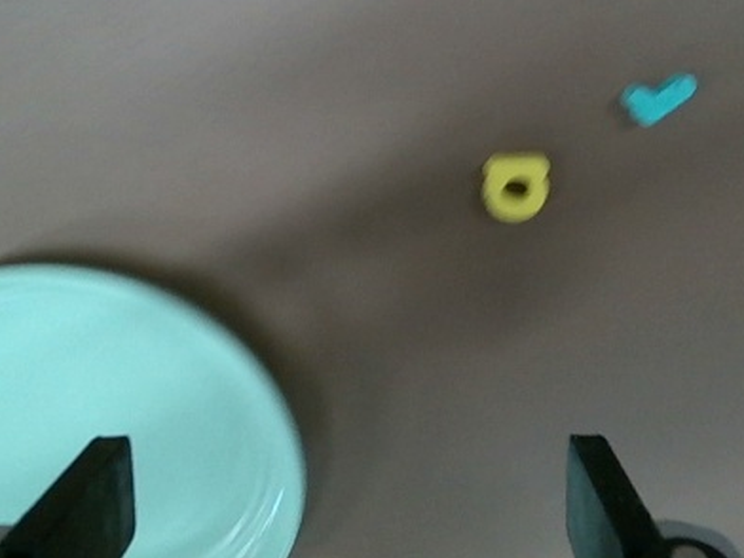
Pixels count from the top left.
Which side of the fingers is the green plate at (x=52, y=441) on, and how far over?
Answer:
0.140 m left, approximately.
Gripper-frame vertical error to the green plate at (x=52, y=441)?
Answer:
Move 0.067 m down.
